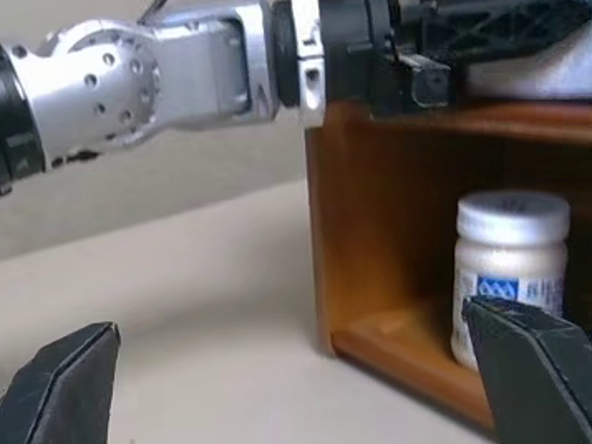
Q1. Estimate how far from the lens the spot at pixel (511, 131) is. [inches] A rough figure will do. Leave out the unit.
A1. 12

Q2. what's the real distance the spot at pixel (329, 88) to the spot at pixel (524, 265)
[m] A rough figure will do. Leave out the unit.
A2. 0.13

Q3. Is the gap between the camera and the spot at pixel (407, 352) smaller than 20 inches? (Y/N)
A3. Y

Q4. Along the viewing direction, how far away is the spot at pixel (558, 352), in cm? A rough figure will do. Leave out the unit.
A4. 9

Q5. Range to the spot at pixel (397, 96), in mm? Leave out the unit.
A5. 305

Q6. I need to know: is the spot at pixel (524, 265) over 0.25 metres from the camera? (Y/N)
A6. Y

